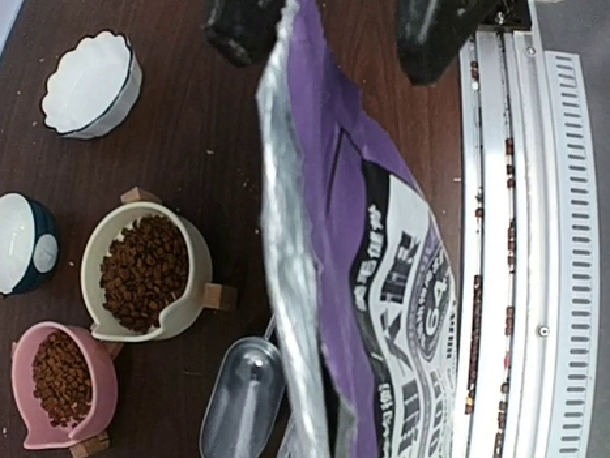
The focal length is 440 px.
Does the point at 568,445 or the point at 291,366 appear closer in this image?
the point at 291,366

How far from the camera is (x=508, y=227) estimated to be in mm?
358

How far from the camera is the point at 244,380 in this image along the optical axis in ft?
1.198

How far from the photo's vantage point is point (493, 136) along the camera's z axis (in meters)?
0.376

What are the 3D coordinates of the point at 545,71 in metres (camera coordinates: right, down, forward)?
(0.237, -0.162, 0.376)

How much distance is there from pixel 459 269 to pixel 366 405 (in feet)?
0.906

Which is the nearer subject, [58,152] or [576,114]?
[576,114]

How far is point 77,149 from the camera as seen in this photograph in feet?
1.603

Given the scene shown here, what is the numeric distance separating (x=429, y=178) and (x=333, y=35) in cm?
18.8

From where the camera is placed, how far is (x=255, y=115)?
437mm

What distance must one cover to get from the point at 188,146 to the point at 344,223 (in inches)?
14.47

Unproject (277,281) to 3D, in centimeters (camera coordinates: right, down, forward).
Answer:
(-0.4, 0.8, 6.6)

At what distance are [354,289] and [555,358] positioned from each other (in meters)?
0.296

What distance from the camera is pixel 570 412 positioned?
0.307 m

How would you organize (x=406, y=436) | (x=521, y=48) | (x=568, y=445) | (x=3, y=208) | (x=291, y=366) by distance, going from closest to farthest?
(x=291, y=366) → (x=406, y=436) → (x=568, y=445) → (x=521, y=48) → (x=3, y=208)

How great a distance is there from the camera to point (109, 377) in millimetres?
380

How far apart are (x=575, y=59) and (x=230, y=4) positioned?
16.87 inches

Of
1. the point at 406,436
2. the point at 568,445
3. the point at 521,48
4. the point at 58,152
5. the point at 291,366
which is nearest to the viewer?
the point at 291,366

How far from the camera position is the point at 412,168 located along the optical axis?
388mm

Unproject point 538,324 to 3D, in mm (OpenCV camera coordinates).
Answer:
(199, 80, 332)

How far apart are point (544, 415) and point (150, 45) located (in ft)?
1.921

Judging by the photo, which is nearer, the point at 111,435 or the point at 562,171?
the point at 562,171

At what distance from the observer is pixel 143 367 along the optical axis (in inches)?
16.07
